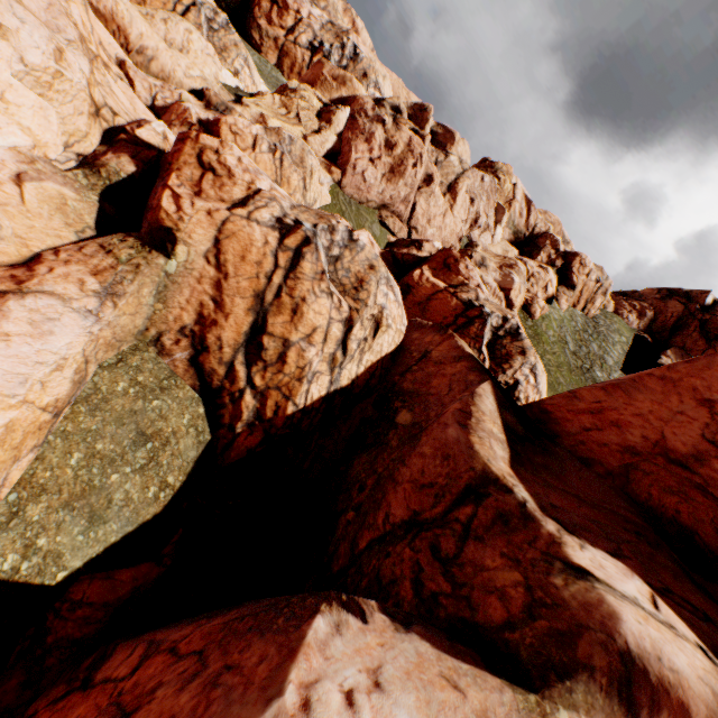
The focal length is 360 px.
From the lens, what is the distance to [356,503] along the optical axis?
1259 centimetres

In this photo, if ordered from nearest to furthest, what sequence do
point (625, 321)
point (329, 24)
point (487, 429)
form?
point (487, 429) < point (625, 321) < point (329, 24)

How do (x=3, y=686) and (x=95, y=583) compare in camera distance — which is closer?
(x=3, y=686)

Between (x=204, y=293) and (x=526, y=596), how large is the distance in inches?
482

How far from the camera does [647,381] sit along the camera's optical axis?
16.7 meters

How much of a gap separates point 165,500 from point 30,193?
978 centimetres

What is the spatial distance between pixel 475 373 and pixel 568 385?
25.8 metres

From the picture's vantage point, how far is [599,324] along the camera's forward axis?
158 feet

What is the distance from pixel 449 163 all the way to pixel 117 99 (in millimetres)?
22712

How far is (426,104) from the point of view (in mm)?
28516

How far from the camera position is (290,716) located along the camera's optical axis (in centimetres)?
439

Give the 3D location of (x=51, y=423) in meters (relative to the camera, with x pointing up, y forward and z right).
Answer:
(-1.60, 8.89, -7.63)

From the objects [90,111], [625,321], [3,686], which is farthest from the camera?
[625,321]

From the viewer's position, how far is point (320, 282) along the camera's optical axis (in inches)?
528

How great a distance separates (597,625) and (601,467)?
11111 millimetres

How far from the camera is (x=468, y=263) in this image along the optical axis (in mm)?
22703

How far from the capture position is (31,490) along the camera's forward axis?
8.33m

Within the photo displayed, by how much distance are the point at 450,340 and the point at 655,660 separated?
12.9 m

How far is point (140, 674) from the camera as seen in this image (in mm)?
6090

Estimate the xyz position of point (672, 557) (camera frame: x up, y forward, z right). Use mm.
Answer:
(-5783, 10484, 9157)

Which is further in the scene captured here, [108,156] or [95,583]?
[108,156]

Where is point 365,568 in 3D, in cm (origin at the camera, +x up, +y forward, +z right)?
(-573, 984, 17)

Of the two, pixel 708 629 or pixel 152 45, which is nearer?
pixel 708 629
